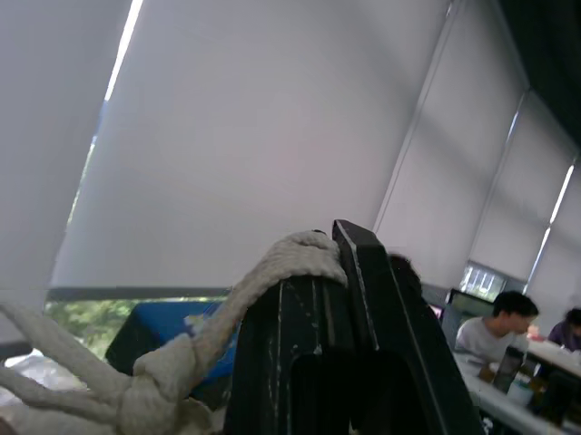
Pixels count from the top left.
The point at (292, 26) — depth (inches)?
34.6in
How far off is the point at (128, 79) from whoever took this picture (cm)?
66.1cm
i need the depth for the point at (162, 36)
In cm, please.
69.4cm
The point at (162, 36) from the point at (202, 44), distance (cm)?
9.1cm
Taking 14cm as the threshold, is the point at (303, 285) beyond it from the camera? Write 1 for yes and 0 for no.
0
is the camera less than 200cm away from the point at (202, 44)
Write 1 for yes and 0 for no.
1
